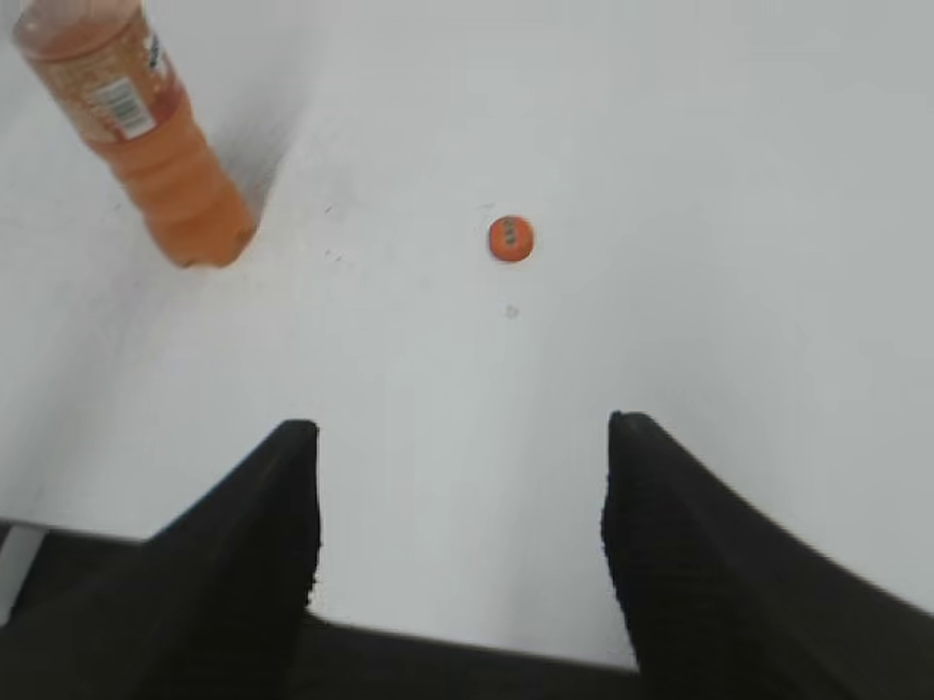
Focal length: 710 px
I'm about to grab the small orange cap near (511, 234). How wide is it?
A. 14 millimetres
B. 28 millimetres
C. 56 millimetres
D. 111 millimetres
B

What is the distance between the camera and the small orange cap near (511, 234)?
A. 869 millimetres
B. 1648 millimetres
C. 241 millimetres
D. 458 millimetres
D

